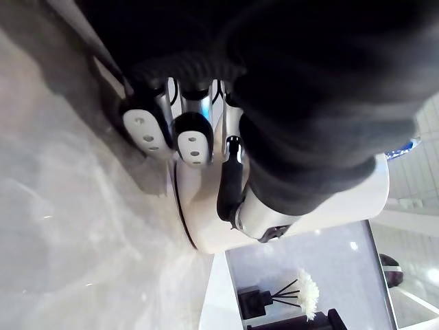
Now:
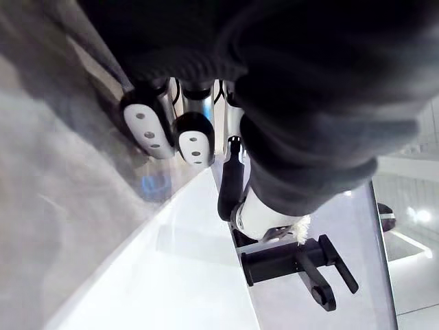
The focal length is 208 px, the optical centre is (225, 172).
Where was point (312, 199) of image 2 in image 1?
on the gripper
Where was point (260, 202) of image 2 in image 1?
on the gripper
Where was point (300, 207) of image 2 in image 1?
on the gripper
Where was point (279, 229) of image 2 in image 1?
on the gripper
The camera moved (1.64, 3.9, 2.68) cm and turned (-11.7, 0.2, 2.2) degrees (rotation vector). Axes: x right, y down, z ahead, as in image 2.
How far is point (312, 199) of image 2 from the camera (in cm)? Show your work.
In image 1: it moves with the camera, so can't triangulate
Depth by eye ≈ 7.8 cm
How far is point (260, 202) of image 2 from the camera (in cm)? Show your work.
In image 1: it moves with the camera, so can't triangulate
Depth by eye ≈ 8.6 cm
